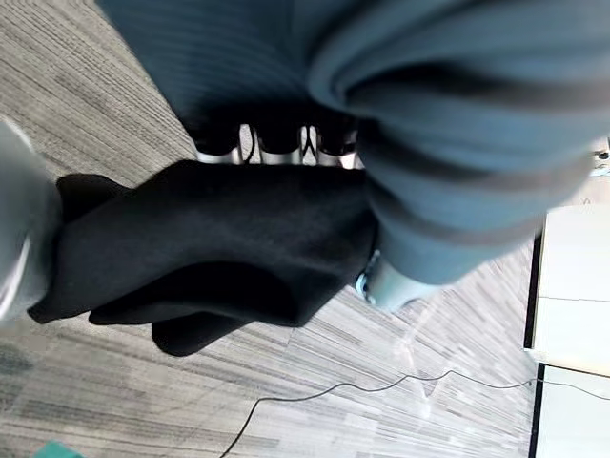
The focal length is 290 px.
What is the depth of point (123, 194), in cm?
9.3
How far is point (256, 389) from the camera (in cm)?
72.2
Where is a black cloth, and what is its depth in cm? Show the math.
Location: (202, 252)
Edges: (56, 253), (363, 266)
Apparent size = sqrt((363 - 56)^2 + (266 - 253)^2) = 307 px
Actual size ≈ 9.9 cm
Depth = focal length * actual size / apparent size = 290 * 9.9 / 307 = 9.4 cm
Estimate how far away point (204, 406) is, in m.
0.64
